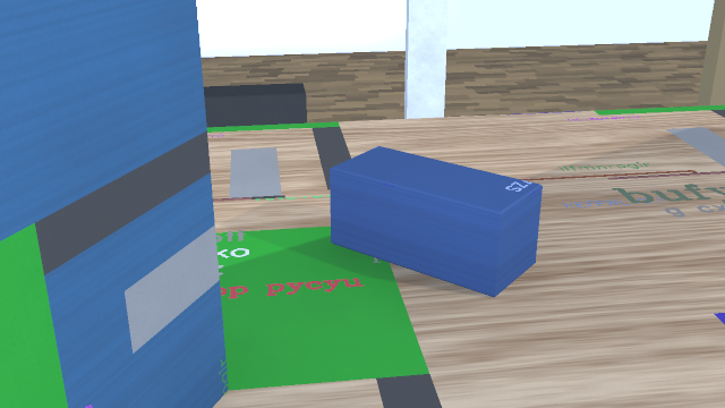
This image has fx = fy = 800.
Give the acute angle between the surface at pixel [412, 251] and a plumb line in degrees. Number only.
0
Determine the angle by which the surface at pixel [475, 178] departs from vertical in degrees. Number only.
90
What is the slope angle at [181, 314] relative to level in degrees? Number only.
90
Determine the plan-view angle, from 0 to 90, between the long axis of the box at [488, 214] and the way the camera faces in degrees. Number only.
53
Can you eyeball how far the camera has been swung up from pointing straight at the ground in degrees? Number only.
67
